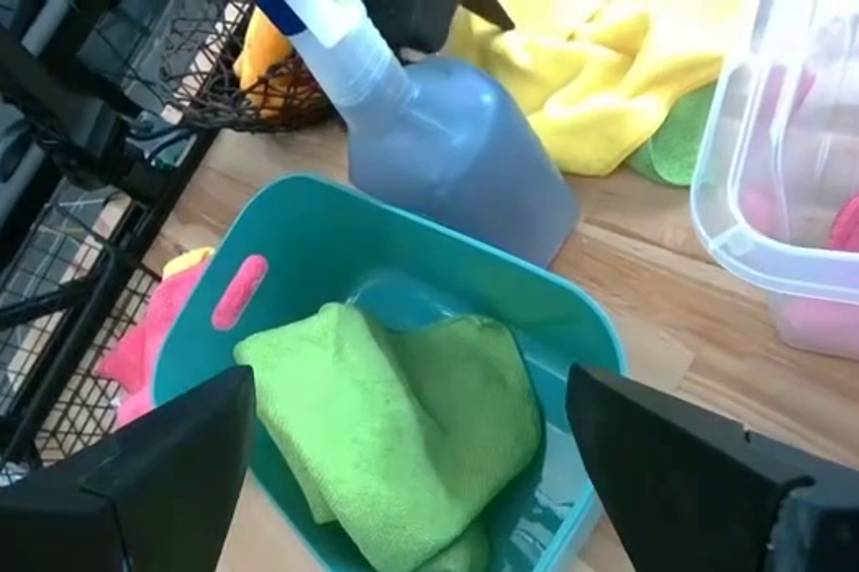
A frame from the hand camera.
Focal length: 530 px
For this image, determine the depth of the yellow towel @ (x=599, y=59). Report lengths in meters. Format: JSON
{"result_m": 0.332}
State the distance between the gripper fingertips and the teal tub @ (x=351, y=251). Report lengths in meters. Format: JSON
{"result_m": 0.298}
I'm trying to aim at the yellow towel @ (x=599, y=59) — tell me the sideways and up/down shift. Report lengths in meters. Format: JSON Positive means right and up.
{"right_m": 0.134, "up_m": 0.079}
Quick check: fingertips to the green towel @ (x=399, y=412), along the approach axis, how far? Report lengths in meters. Format: JSON
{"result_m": 0.156}
